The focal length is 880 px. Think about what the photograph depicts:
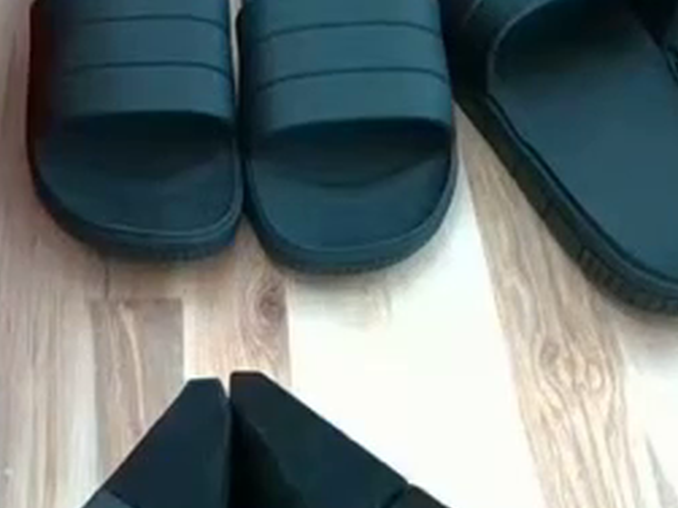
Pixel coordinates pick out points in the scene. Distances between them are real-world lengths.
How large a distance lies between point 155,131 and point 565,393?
0.655ft

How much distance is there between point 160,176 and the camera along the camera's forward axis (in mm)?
370

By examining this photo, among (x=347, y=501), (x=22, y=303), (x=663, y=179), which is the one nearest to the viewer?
(x=347, y=501)

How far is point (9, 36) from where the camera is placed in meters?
0.43

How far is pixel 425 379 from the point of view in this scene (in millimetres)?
367

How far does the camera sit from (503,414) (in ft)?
1.20

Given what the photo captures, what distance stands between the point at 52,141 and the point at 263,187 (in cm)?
9.3

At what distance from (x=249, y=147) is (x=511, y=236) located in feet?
0.41

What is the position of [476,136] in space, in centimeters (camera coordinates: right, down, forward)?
(6.3, -5.6, 44.2)

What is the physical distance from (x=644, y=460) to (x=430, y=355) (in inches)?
3.44

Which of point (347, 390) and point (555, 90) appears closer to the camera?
point (347, 390)

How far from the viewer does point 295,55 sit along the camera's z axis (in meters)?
0.38

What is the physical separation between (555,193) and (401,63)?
0.287 ft

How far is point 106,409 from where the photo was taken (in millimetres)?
337

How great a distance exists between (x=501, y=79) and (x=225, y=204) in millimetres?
146

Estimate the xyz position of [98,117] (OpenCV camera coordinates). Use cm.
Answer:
(-10.1, -5.7, 35.6)

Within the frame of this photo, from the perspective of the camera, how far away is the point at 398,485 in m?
0.08

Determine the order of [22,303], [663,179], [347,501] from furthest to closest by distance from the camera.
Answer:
[663,179], [22,303], [347,501]

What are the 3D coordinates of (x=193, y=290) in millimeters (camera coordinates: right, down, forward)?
(-63, 16, 373)

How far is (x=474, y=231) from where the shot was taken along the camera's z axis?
1.352ft

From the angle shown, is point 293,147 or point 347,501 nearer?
point 347,501

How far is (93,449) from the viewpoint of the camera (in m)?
0.33

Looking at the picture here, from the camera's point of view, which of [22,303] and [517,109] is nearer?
[22,303]
